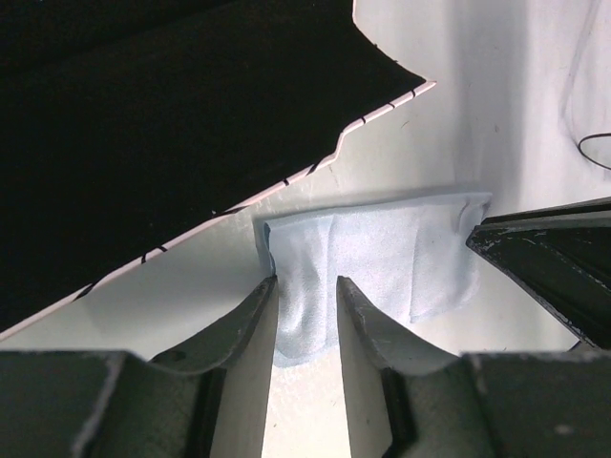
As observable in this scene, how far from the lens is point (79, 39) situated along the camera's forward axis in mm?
103

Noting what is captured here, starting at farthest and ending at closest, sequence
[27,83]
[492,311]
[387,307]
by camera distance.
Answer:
[492,311], [387,307], [27,83]

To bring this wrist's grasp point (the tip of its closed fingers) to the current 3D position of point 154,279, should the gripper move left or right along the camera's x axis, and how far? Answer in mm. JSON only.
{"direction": "left", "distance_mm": 51}

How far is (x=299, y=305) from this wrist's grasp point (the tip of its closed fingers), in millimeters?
19

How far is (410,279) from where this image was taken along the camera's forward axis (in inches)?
7.67

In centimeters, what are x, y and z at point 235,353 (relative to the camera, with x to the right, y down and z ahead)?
(-1.4, 2.4, 7.4)

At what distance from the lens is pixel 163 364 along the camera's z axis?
69 mm

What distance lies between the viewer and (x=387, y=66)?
0.438 feet

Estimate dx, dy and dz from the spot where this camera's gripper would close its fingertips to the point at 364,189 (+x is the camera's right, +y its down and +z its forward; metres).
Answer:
(0.028, -0.037, 0.018)

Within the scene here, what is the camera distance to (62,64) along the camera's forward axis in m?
0.102

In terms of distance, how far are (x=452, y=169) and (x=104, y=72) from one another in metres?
0.163

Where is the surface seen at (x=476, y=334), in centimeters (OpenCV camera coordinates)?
(11.1, 6.6, 24.0)

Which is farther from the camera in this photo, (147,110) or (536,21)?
(536,21)

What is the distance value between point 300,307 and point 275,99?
0.087 meters

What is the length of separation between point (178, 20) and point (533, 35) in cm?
19.8

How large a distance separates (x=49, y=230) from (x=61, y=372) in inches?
3.00

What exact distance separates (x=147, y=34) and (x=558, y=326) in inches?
13.60

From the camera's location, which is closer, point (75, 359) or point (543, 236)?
point (75, 359)

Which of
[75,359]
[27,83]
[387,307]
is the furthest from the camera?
[387,307]

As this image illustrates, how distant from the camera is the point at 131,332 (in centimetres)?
12.9

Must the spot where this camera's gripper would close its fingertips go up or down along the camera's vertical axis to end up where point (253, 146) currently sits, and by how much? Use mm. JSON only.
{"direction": "up", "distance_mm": 43}

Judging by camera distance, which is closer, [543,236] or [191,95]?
[191,95]

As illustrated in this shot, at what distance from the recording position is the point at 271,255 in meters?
0.151

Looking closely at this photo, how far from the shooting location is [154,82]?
11.2cm

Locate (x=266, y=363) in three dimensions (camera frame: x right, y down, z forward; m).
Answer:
(-0.012, 0.038, 0.109)

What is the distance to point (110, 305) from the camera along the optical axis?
12.4 centimetres

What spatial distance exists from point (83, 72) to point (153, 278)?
6.6cm
